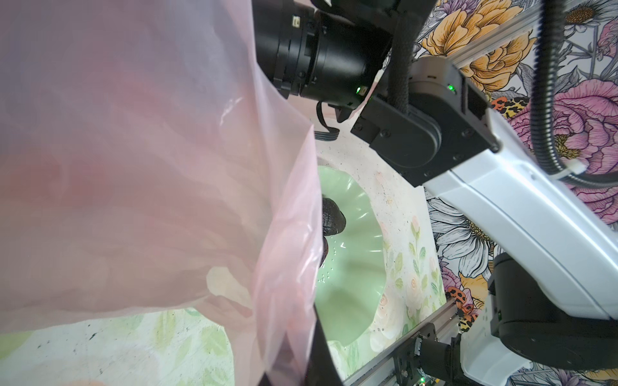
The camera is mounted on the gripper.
point x=427, y=62 camera depth (centimetres) = 16
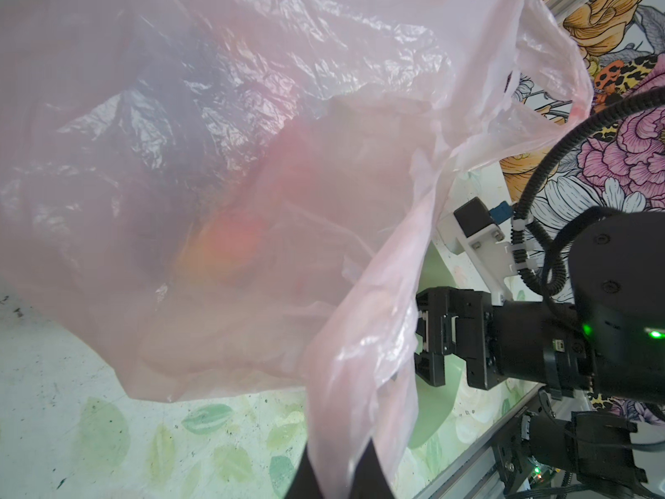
point x=487, y=238 camera depth (centimetres) = 25
